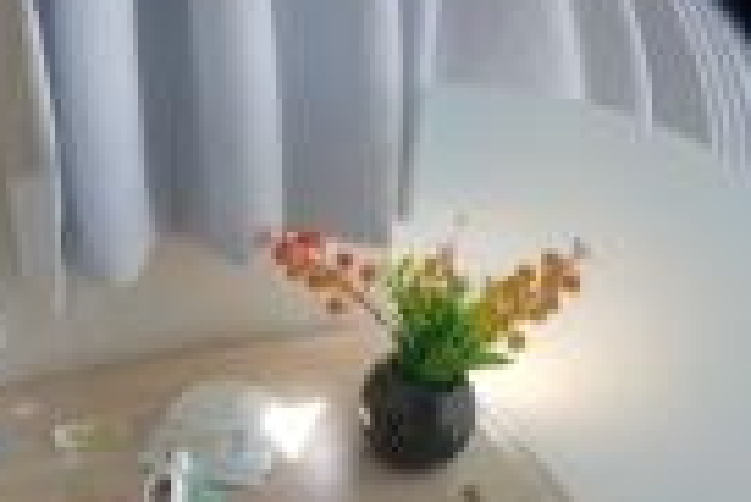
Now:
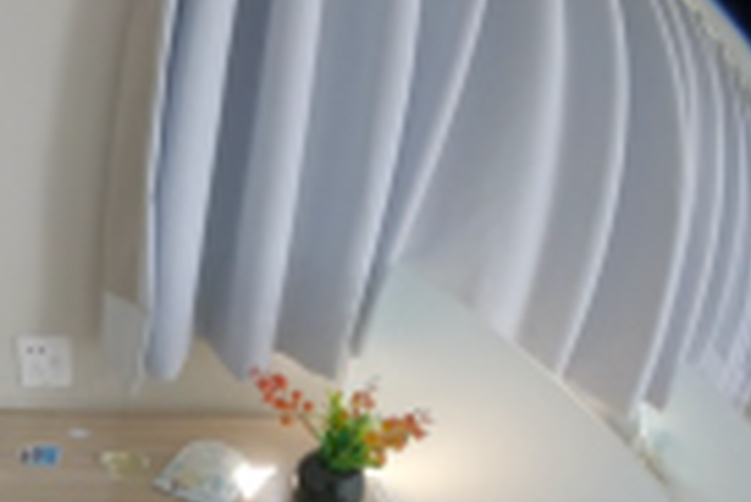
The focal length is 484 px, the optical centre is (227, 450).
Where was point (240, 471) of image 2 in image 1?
[271, 418]
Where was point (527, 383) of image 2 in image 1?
[703, 181]
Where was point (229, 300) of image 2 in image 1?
[198, 149]
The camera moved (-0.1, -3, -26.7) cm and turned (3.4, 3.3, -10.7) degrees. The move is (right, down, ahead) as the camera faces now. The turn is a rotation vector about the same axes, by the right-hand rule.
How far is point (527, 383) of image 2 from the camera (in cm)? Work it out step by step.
In image 1: (703, 181)
Lens distortion: too large to triangulate
Depth: about 41.3 cm
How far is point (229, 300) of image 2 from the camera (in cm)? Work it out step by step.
In image 1: (198, 149)
Lens distortion: too large to triangulate
Depth: about 62.3 cm
